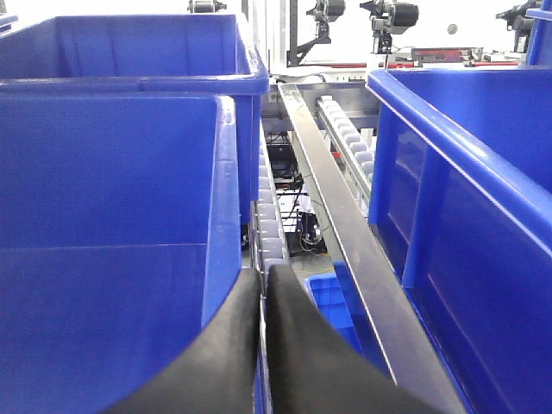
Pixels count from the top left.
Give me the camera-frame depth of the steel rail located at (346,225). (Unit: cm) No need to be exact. approximately 43 centimetres
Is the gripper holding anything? No, the gripper doesn't appear to be holding anything.
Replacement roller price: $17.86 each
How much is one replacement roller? One replacement roller costs $17.86.
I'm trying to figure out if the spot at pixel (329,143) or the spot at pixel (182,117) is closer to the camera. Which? the spot at pixel (182,117)
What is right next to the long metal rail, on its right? A big blue bin is right next to the rail on its right side.
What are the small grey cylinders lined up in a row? They are rollers.
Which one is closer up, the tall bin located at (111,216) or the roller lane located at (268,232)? the tall bin
